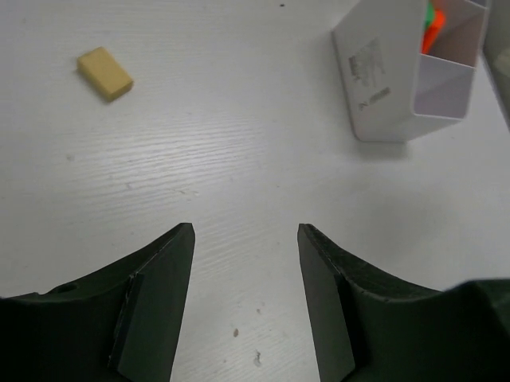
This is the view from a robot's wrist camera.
Ignore everything else; how wide is the beige eraser at (98, 65)? Measure in centimetres. Tell me briefly.
=> I'd put it at 2.4 cm.
Do you think the beige eraser at (98, 65) or the white box at (406, 95) is closer to the camera? Tell me briefly.
=> It looks like the beige eraser is nearer.
distance camera the orange marker at (433, 32)
Measure in centimetres. Tell me briefly.
=> It's about 28.5 cm away.
Find the distance between the beige eraser at (98, 65) and the orange marker at (433, 32). Measure in centimetres. Tell me briefly.
=> Somewhere around 29.0 cm.
